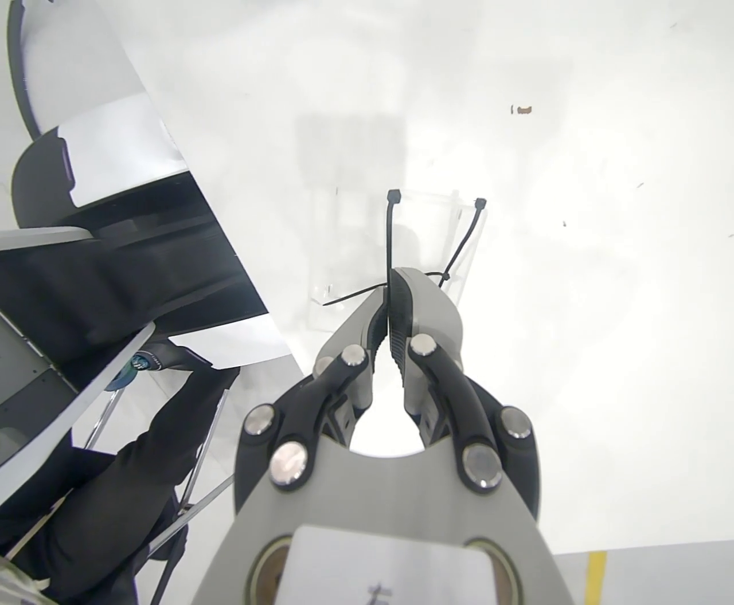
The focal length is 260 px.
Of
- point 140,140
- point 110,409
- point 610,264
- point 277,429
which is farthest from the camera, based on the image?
point 110,409

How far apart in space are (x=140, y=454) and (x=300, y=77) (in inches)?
35.19

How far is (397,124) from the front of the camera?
15.5 cm

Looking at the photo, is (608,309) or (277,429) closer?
(277,429)

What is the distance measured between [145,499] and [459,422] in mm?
937

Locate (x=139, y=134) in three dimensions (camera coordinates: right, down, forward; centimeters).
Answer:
(-43.3, -25.8, 44.3)

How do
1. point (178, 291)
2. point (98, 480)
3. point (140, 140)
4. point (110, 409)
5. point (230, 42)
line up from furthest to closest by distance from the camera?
point (110, 409) → point (98, 480) → point (178, 291) → point (140, 140) → point (230, 42)

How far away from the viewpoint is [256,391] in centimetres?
115.4

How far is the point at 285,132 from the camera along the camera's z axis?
0.158 metres

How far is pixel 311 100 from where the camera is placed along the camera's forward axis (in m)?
0.151

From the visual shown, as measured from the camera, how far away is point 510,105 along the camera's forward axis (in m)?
0.148

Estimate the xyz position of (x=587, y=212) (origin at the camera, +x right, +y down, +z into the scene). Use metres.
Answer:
(0.132, -0.047, 0.170)

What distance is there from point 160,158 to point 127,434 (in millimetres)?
1629

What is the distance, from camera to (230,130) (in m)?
0.159

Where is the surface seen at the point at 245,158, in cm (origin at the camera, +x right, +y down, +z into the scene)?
(-9.3, -8.1, 16.5)

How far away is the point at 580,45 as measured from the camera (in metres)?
0.136

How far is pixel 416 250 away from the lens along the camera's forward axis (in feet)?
0.607

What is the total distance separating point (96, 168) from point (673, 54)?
76.5cm

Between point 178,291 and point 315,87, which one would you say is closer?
point 315,87

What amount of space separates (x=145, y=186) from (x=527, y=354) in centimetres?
66.1

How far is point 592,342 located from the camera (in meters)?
0.208

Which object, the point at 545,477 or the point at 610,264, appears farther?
the point at 545,477

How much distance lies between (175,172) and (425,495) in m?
0.608
